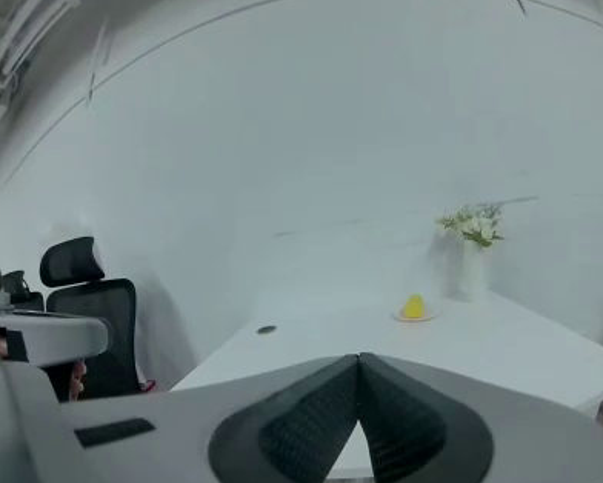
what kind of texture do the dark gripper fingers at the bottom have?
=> they have a fine, grid-like textured surface.
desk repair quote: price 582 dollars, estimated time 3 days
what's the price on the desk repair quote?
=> the quoted price is 582 dollars.
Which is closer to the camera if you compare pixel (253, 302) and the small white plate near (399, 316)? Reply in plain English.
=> The small white plate near (399, 316), by the look of it.
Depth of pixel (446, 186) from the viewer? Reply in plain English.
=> It's 28.3 inches away.
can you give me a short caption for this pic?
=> robot gripper facing a white table
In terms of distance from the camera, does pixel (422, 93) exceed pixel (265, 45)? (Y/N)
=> N
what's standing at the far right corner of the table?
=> it's a white vase with flowers and green leaves in it.
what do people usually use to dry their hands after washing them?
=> a towel
